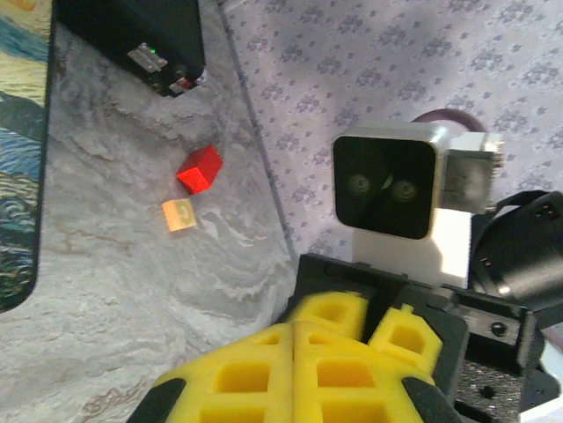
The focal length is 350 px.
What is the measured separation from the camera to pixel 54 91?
0.894 ft

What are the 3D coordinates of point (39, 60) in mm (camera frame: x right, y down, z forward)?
(-121, -74, 167)

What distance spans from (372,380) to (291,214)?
2.164 ft

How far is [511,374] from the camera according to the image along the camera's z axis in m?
0.127

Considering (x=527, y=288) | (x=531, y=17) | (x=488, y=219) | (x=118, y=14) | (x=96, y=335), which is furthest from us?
(x=531, y=17)

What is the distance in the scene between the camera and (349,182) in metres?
0.142

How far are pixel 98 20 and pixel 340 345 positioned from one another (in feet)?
1.125

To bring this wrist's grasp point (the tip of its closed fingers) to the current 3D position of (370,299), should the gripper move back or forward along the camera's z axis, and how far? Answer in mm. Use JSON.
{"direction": "forward", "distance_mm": 42}

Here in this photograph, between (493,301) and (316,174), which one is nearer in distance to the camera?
(493,301)

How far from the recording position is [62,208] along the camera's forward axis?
0.813 ft

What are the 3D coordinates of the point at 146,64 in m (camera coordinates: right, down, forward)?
(-0.141, -0.149, 0.347)

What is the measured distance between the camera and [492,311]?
136mm

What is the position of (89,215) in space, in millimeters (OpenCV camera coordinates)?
(-153, 3, 268)

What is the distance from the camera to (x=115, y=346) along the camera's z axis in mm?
253

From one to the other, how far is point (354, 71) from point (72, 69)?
1.714ft

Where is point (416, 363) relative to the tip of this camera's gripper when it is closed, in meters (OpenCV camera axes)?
(0.037, 0.009, 0.008)

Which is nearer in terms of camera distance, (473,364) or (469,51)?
(473,364)

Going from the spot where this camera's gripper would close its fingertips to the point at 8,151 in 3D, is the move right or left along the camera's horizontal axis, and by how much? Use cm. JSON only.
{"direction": "left", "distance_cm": 11.6}

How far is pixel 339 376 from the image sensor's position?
72mm

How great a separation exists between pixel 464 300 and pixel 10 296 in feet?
0.579

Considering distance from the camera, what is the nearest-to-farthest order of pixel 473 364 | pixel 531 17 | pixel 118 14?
pixel 473 364 < pixel 118 14 < pixel 531 17

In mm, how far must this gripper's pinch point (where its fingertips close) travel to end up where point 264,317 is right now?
393

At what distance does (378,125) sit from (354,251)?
2.39 inches

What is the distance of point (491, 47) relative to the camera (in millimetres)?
596

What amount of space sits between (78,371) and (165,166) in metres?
0.216

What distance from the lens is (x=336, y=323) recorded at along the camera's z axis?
11.9 cm

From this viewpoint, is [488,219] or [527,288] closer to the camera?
[527,288]
